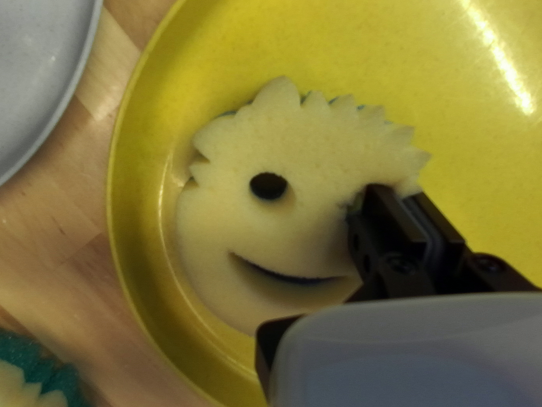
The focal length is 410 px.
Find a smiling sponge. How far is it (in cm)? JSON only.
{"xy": [295, 150], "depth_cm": 14.5}
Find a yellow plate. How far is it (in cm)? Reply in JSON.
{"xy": [474, 67], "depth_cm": 17.3}
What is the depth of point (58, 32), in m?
0.168
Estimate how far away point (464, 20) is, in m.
0.168
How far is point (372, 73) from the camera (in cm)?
17.5
